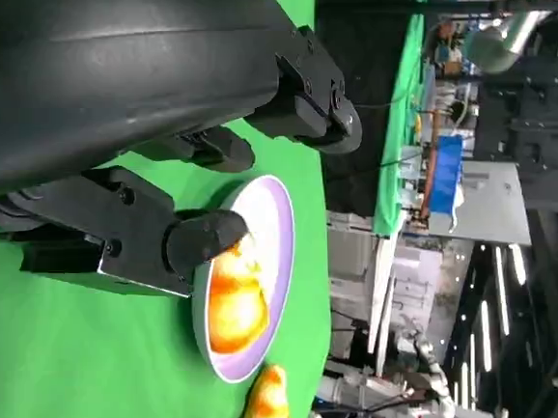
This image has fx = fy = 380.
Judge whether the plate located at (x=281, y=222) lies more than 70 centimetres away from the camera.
nope

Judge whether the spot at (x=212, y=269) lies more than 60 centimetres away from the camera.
nope

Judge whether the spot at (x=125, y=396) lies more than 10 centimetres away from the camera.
yep

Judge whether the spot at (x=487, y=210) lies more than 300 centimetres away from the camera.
nope

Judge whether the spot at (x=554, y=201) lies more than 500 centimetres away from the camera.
nope

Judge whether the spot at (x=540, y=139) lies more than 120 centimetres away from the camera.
yep

